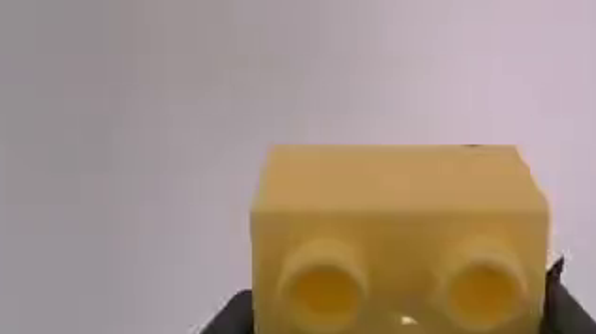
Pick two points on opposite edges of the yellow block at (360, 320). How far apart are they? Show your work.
True size: about 3.2 cm
Edge pixels: (254, 320), (540, 320)
Apparent size = 540 - 254 = 286 px
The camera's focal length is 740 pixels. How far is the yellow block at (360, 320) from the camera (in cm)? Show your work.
Distance from the camera = focal length * true size / apparent size = 740 * 3.2 / 286 = 8.3 cm
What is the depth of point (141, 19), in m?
0.216
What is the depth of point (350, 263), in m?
0.079
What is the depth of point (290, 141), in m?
0.226
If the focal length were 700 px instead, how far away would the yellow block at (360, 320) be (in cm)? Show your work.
Distance from the camera = focal length * true size / apparent size = 700 * 3.2 / 286 = 7.8 cm
